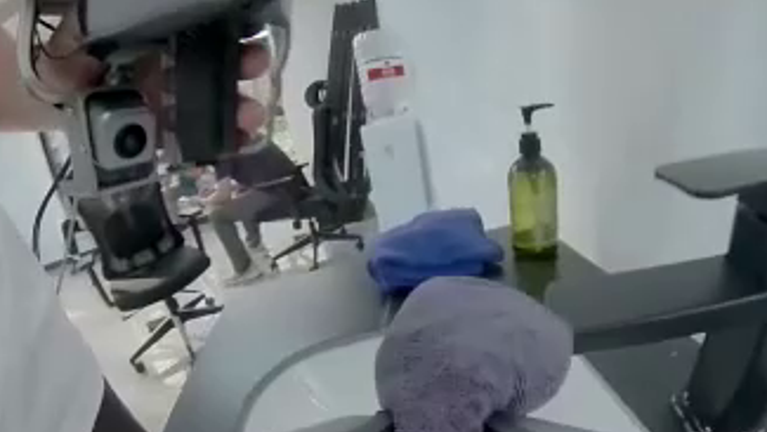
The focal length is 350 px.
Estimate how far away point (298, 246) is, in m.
2.397
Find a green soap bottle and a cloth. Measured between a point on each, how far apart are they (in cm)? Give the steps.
Green soap bottle: pixel (534, 178), depth ≈ 40.0 cm
Cloth: pixel (444, 239), depth ≈ 42.7 cm
Gap across the image ≈ 12.5 cm
Depth gap = 42.7 − 40.0 = 2.7 cm
Distance = √(gap across the image² + depth gap²) = √(12.5² + 2.7²) = 12.8 cm
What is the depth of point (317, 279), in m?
0.486
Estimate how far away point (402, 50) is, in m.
1.633
